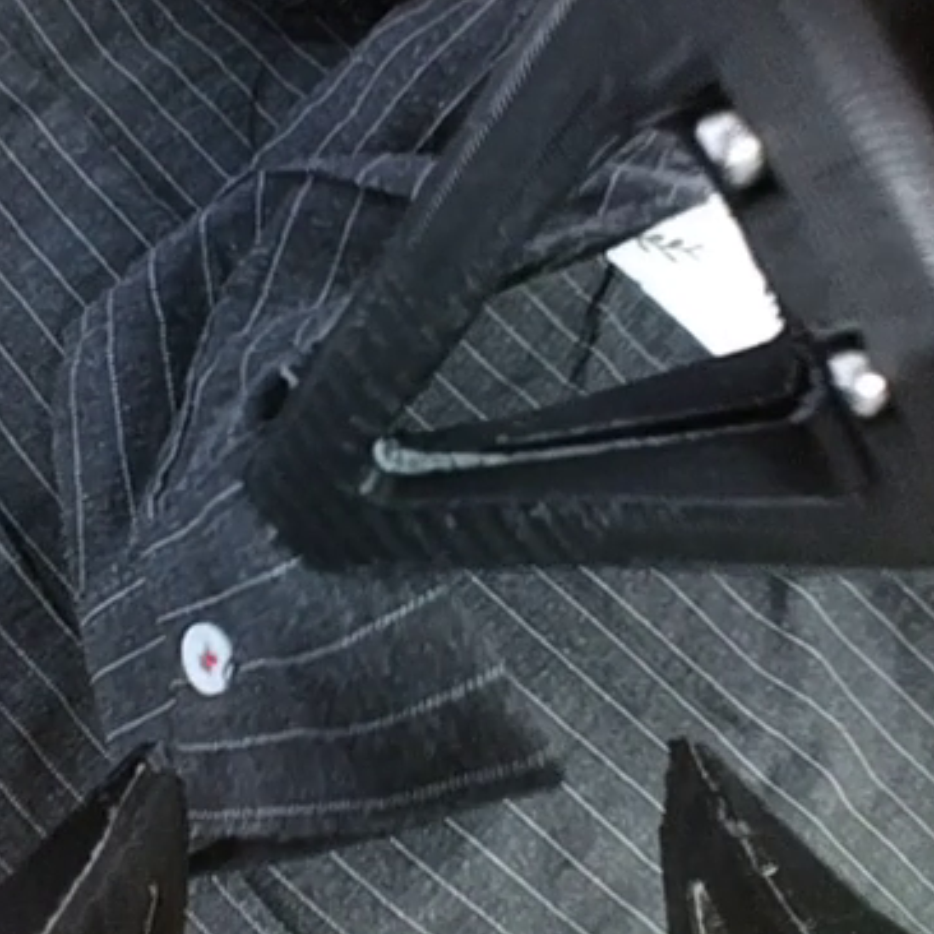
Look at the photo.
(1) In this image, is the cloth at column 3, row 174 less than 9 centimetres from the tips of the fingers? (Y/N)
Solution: N.
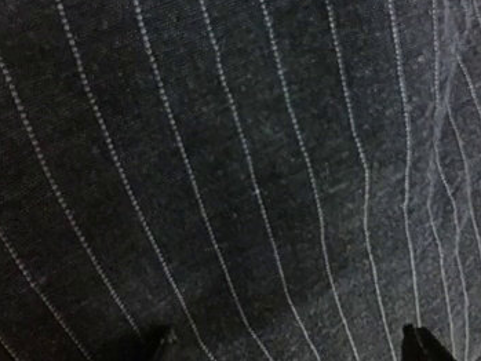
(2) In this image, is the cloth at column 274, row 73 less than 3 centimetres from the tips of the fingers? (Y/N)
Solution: N.
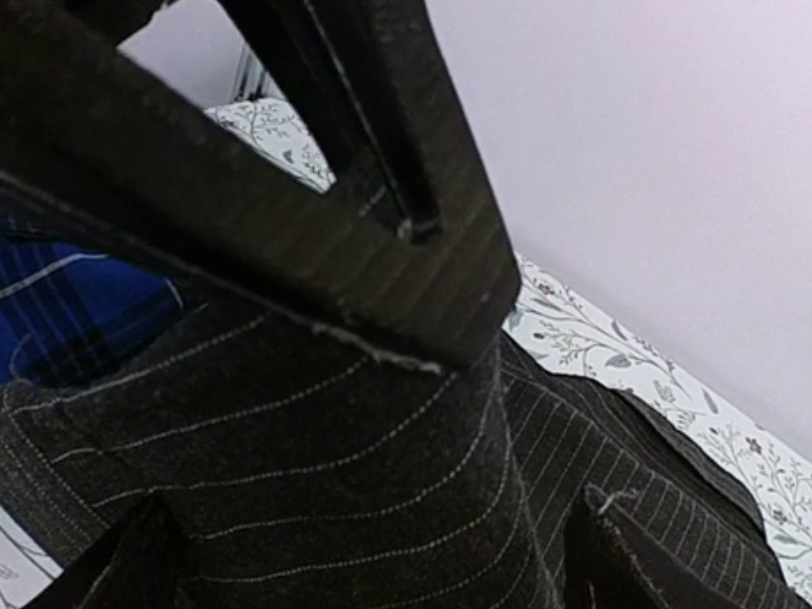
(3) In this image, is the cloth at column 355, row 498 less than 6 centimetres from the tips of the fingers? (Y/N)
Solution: Y.
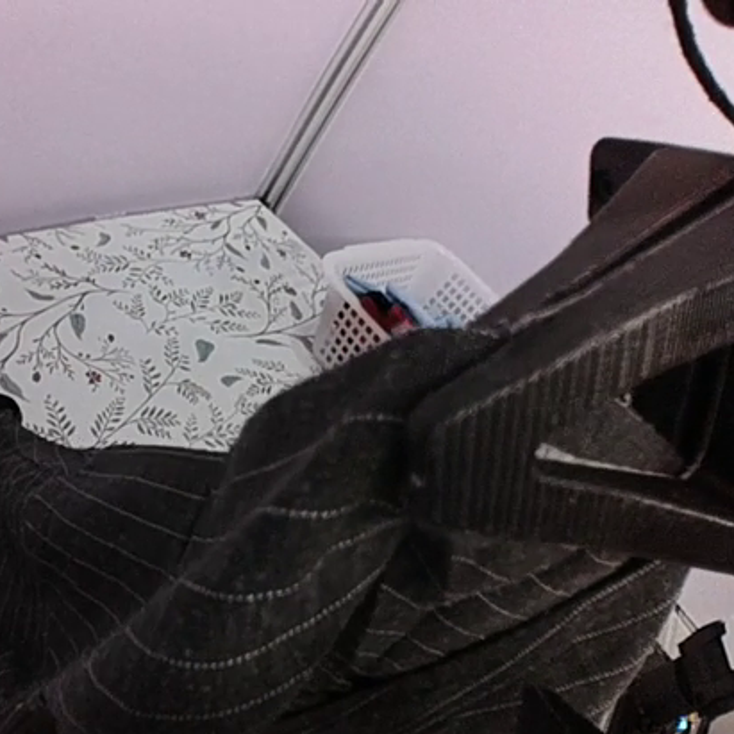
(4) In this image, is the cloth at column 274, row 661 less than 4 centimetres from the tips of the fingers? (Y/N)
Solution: Y.
